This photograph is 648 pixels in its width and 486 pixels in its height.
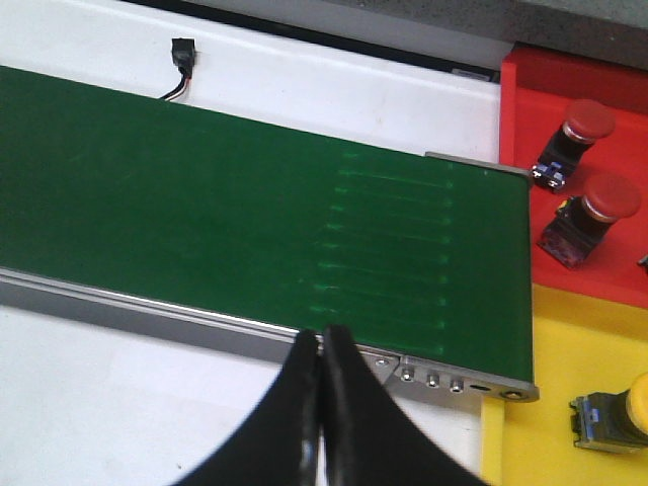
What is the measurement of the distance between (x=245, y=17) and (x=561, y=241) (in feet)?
1.22

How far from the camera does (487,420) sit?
1.010 feet

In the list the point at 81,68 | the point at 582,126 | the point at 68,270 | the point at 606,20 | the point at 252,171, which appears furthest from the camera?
the point at 81,68

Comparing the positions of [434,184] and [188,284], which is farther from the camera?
[434,184]

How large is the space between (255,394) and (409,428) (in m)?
0.28

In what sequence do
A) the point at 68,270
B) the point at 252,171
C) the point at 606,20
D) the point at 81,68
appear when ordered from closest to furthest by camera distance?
1. the point at 68,270
2. the point at 252,171
3. the point at 606,20
4. the point at 81,68

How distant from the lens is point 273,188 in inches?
13.12

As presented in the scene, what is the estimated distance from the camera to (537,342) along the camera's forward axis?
1.200 feet

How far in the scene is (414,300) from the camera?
0.30 m

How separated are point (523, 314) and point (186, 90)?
34.5 cm

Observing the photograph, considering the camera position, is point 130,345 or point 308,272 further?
point 130,345

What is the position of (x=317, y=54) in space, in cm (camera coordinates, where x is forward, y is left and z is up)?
(50.3, 0.3, 17.8)

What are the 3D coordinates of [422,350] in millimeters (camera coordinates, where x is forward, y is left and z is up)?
(287, -58, -68)

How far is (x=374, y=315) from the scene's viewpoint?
295 millimetres

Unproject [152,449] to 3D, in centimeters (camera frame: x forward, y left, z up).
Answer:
(31.1, 10.4, -13.4)

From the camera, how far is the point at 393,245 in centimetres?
32.0

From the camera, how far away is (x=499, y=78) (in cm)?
50.0

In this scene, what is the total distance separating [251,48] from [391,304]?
322 millimetres

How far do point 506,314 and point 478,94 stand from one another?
268mm

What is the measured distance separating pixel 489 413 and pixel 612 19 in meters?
0.34

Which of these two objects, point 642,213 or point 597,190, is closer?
point 597,190

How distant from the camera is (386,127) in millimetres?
462

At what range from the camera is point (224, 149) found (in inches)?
13.61
